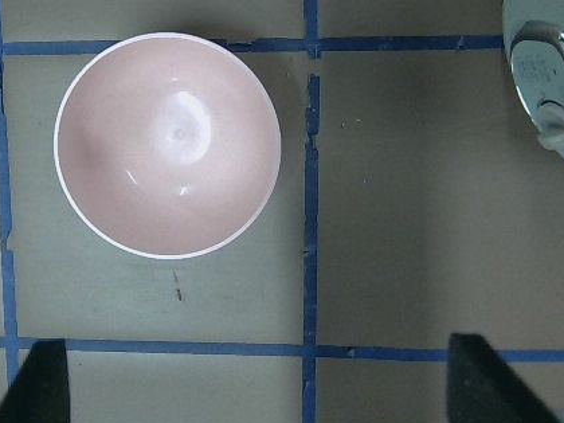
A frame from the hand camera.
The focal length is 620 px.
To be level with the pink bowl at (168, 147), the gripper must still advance 31.0 centimetres.
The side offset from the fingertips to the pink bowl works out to 4.0 centimetres left.
